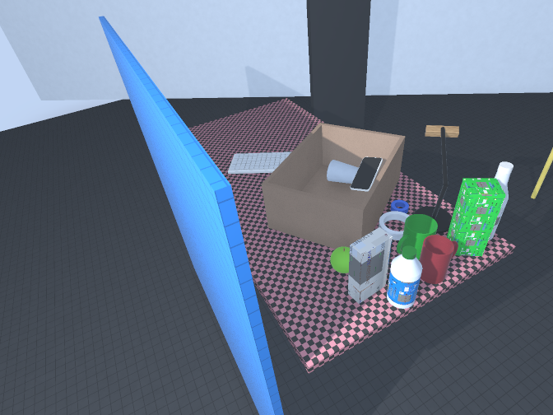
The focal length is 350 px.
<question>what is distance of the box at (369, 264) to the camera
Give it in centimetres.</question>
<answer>79.0 cm</answer>
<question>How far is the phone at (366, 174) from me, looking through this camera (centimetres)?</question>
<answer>115.0 cm</answer>
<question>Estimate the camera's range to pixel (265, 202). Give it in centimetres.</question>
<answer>104.5 cm</answer>
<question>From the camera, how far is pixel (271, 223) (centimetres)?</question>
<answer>109.1 cm</answer>
